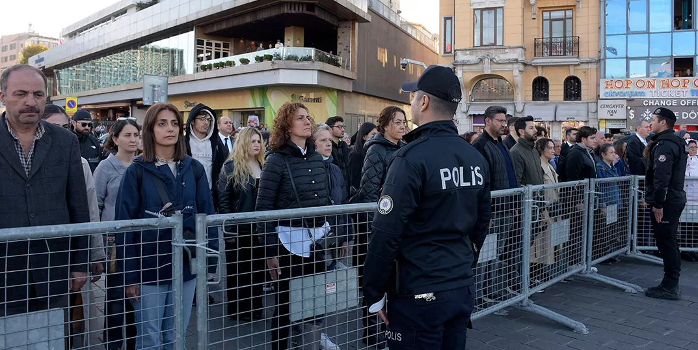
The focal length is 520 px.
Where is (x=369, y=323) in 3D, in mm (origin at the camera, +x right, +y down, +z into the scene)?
(156, 1112, 3868)

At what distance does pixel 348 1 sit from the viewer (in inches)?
1071

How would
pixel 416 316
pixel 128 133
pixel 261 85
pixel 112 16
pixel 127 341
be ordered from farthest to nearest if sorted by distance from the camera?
pixel 112 16, pixel 261 85, pixel 128 133, pixel 127 341, pixel 416 316

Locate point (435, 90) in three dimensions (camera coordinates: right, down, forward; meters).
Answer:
(0.45, -0.44, 2.71)

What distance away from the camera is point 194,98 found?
32209mm

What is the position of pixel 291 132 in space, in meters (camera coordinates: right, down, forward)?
(-0.48, -0.35, 4.29)

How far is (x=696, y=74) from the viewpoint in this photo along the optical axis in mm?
27381

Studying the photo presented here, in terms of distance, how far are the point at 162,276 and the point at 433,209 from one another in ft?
5.21

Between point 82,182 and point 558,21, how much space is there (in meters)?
30.9

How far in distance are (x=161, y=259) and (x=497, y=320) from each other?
12.7 ft

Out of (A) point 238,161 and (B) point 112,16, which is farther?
(B) point 112,16

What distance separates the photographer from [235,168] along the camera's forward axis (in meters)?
5.43

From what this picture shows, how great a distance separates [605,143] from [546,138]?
150 centimetres

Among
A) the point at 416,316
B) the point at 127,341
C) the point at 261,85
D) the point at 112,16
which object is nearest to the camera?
the point at 416,316

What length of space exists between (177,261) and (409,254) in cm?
123

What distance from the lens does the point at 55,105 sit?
19.3ft

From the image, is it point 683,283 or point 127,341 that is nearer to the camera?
point 127,341

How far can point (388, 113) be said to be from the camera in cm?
545

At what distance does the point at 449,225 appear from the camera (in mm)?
2575

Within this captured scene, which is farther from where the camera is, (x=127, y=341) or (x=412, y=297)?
(x=127, y=341)

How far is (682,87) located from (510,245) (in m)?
27.9

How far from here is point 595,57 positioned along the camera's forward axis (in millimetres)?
28686

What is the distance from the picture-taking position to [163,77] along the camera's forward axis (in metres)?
11.9
